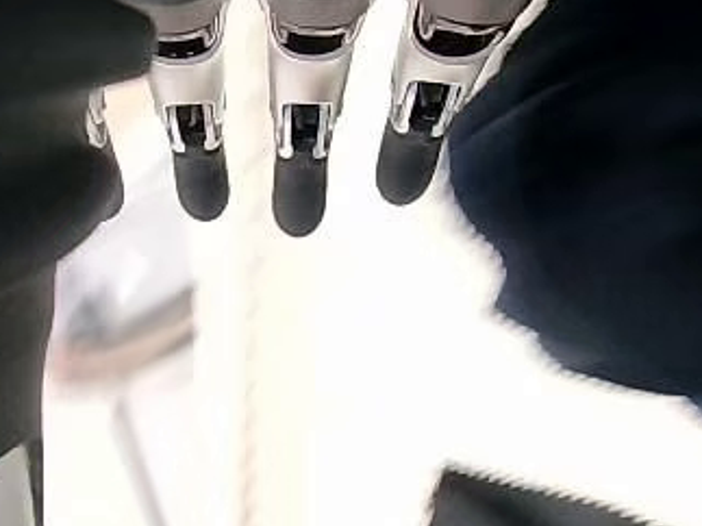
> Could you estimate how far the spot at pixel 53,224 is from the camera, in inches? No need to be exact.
2
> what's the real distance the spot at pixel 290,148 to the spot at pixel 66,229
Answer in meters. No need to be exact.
0.13
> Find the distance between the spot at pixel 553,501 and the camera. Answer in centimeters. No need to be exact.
20
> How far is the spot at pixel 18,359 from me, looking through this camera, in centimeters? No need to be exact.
6
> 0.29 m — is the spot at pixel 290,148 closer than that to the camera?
yes
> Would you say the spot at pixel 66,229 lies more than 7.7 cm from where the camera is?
no
